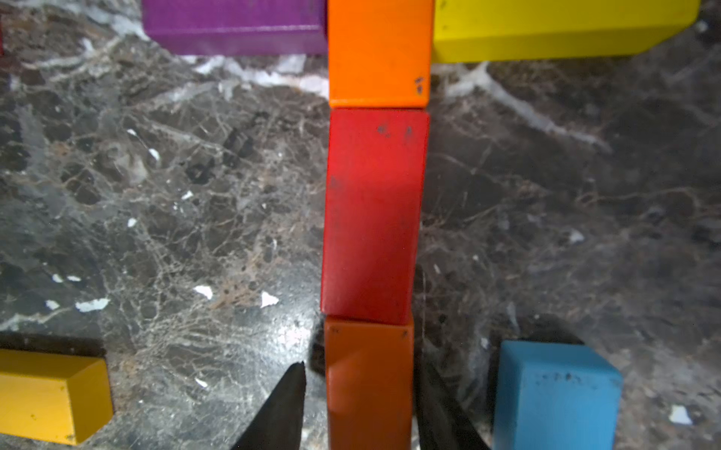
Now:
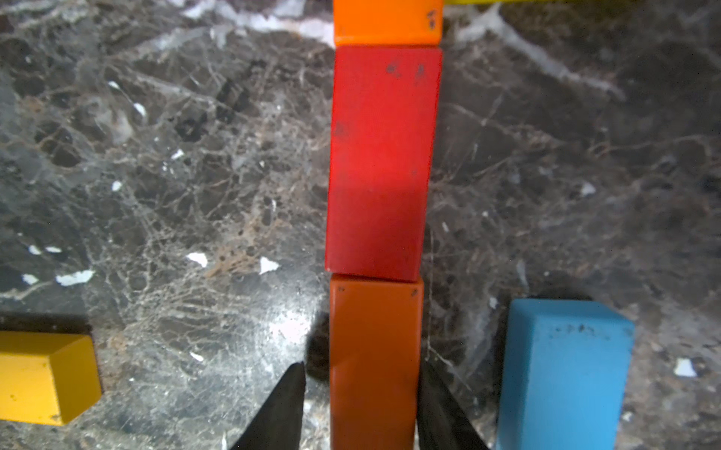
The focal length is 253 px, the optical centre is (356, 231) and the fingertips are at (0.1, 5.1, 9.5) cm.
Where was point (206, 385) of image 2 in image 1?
[210, 410]
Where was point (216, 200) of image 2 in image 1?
[221, 238]
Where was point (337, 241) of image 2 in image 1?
[331, 285]
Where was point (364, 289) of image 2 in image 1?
[356, 330]
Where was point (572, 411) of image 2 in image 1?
out of view
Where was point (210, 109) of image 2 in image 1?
[217, 155]
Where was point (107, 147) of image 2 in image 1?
[124, 187]
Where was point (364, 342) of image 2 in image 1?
[357, 382]
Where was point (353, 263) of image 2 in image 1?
[346, 305]
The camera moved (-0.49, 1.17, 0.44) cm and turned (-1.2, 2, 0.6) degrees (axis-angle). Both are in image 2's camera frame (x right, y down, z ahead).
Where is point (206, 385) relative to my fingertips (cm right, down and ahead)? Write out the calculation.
In image 1: (210, 410)
Lens distortion: small
Without the rotation = (210, 410) rotated by (1.2, -2, -0.6) degrees = (202, 407)
Shift in y = 407 − 385 = 22 px
Pixels from centre = 407 − 231 = 176 px
Depth = (focal length × move down − pixels from centre × move ahead) / shift = (253 × 1.17 − 176 × 0.44) / 22 = (296.01 − 77.44) / 22 = 218.57 / 22 = 9.9 cm
Right of the camera ≈ -5.9 cm
Down from the camera ≈ 5.7 cm
From the fingertips = (right, down, depth) − fingertips = (-5.9, 5.7, 9.9) − (0.1, 5.1, 9.5) = (-6.0, 0.6, 0.4) cm
Between the fingers? no
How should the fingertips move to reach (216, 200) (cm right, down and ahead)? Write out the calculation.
In image 1: (221, 238)
Lens distortion: small
Without the rotation = (221, 238) rotated by (1.2, -2, -0.6) degrees = (210, 234)
Shift in y = 234 − 200 = 34 px
Pixels from centre = 234 − 231 = 3 px
Depth = (focal length × move down − pixels from centre × move ahead) / shift = (253 × 1.17 − 3 × 0.44) / 34 = (296.01 − 1.32) / 34 = 294.69 / 34 = 8.7 cm
Right of the camera = (x − centre x) × depth / focal length = (216 − 356) × 8.7 / 253 = -4.8 cm
Down from the camera = (y − centre y) × depth / focal length = (200 − 231) × 8.7 / 253 = -1.1 cm
From the fingertips = (right, down, depth) − fingertips = (-4.8, -1.1, 8.7) − (0.1, 5.1, 9.5) = (-4.9, -6.2, -0.8) cm
Between the fingers? no
